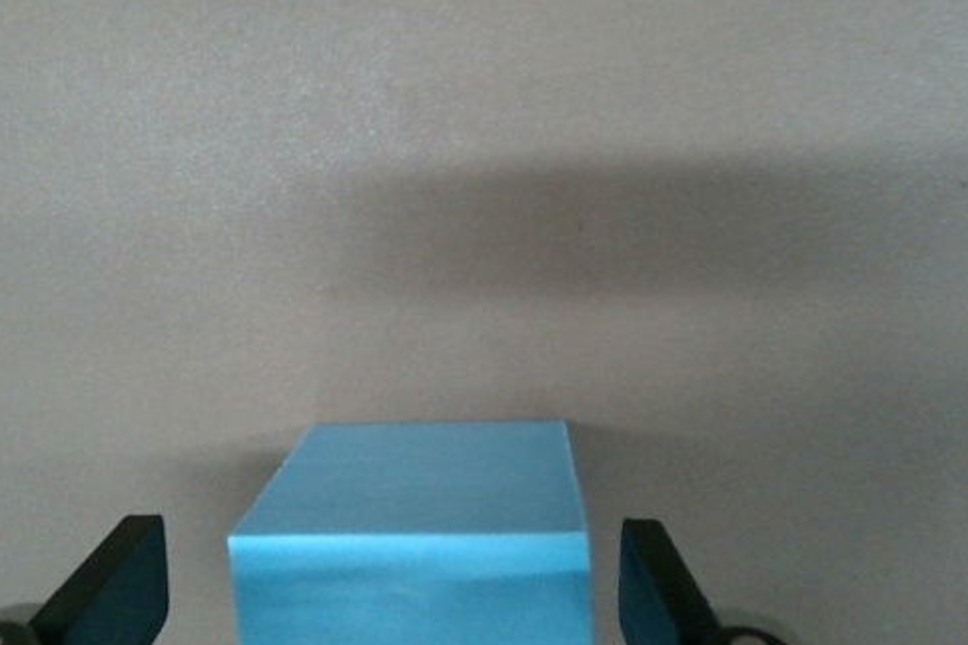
fingertip offset to the blue block (centimetres; use signs: + is right and up and forward) = 0.6, 2.2, -4.2
